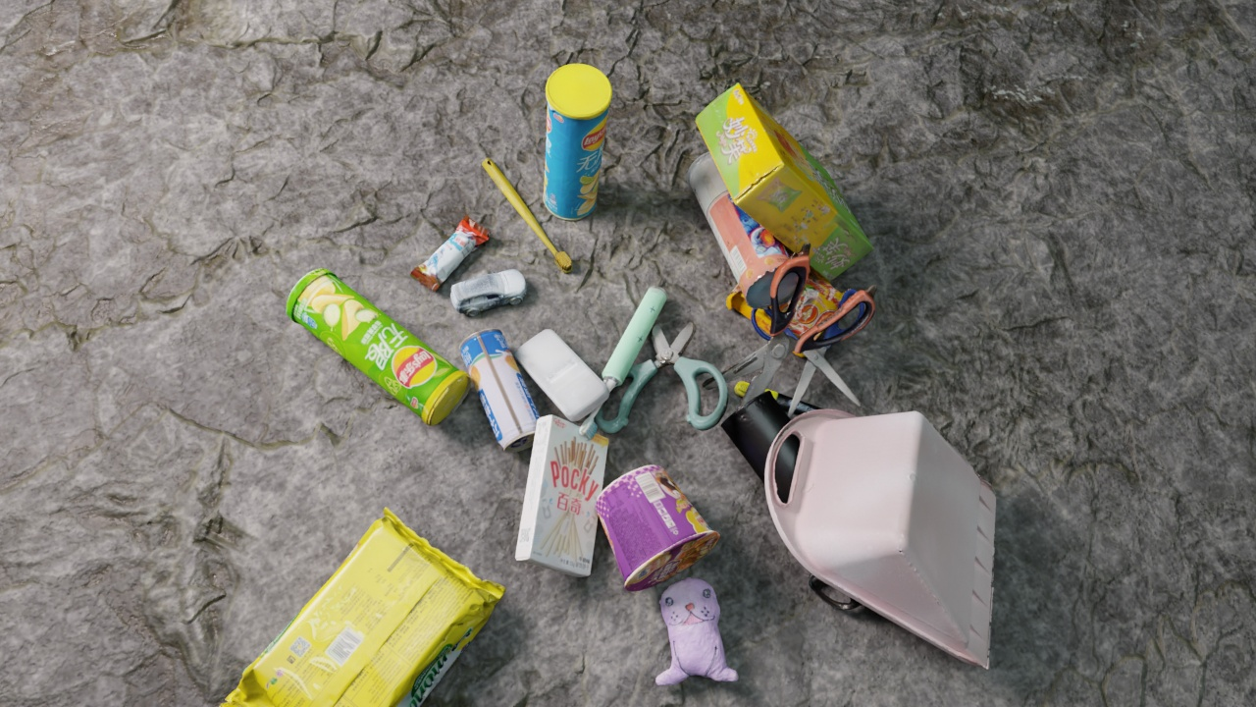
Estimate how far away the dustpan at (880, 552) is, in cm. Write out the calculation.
Opposite edges: (767, 454), (992, 579)
Real span across the view ≈ 27.5 cm
Span in pixels = √((992 − 767)² + (579 − 454)²) = 257 px
Focal length ≈ 900 px
Depth = focal length × real span / span in pixels = 900 × 27.5 / 257 = 96.3 cm
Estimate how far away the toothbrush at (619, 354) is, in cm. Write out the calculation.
Opposite edges: (660, 287), (581, 435)
Real span across the view ≈ 19.3 cm
Span in pixels = √((660 − 581)² + (435 − 287)²) = 168 px
Depth = focal length × real span / span in pixels = 900 × 19.3 / 168 = 103.4 cm
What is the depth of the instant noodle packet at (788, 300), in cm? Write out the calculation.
Opposite edges: (732, 244), (851, 337)
Real span across the view ≈ 18.5 cm
Span in pixels = √((851 − 732)² + (337 − 244)²) = 151 px
Depth = focal length × real span / span in pixels = 900 × 18.5 / 151 = 110.3 cm
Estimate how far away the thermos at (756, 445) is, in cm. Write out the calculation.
Opposite edges: (749, 402), (863, 610)
Real span across the view ≈ 26.1 cm
Span in pixels = √((863 − 749)² + (610 − 402)²) = 237 px
Depth = focal length × real span / span in pixels = 900 × 26.1 / 237 = 99.1 cm
